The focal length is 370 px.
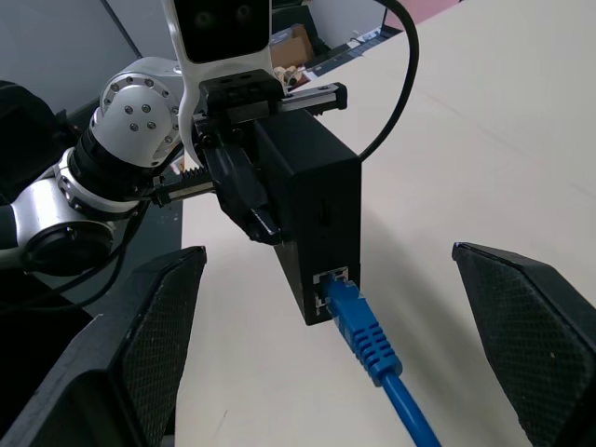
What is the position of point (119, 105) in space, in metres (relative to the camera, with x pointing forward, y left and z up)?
(0.228, 0.108, 0.074)

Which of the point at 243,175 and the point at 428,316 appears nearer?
the point at 243,175

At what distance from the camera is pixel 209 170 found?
0.147 meters

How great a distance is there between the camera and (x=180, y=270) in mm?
84

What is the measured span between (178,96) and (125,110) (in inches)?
1.34

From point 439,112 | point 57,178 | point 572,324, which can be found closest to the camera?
point 572,324

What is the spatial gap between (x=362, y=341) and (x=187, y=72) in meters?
0.139

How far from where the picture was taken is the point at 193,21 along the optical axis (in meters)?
0.150

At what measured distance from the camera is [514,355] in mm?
76

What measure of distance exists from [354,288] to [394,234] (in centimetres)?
24.2

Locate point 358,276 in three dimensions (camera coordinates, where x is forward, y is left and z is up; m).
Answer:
(0.126, -0.022, -0.018)

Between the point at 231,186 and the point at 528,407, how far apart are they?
4.16 inches

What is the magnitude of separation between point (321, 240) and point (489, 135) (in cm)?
36.2

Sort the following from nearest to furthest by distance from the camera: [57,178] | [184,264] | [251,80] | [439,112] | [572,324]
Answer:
[572,324] → [184,264] → [251,80] → [57,178] → [439,112]

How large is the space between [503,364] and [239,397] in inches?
10.16

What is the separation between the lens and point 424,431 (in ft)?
0.267

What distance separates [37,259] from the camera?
27.2 centimetres

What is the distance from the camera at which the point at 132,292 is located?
0.070 meters

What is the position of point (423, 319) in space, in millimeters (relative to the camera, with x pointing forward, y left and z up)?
(280, -99, -74)

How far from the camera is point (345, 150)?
0.108 metres

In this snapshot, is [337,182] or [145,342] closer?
[145,342]

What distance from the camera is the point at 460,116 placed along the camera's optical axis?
438 mm
